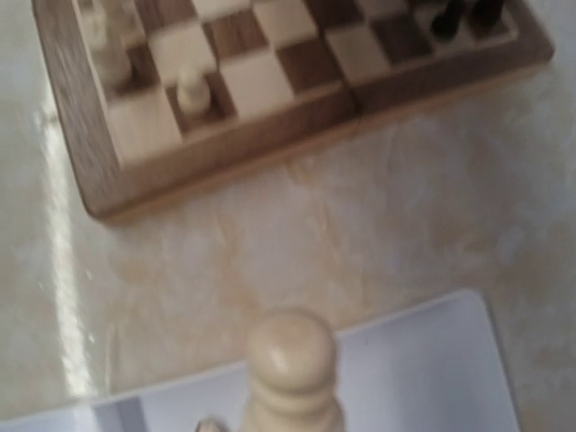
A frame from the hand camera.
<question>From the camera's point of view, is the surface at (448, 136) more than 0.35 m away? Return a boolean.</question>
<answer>False</answer>
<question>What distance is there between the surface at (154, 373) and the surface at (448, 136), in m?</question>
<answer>About 0.210 m apart.</answer>
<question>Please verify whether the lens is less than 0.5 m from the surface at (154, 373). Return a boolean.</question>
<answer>True</answer>
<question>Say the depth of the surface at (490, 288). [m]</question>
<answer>I'd estimate 0.244 m.</answer>
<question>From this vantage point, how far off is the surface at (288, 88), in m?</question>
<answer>Maybe 0.229 m.</answer>
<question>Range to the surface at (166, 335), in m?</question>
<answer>0.224 m from the camera.</answer>
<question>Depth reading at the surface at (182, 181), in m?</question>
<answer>0.216 m, roughly.</answer>
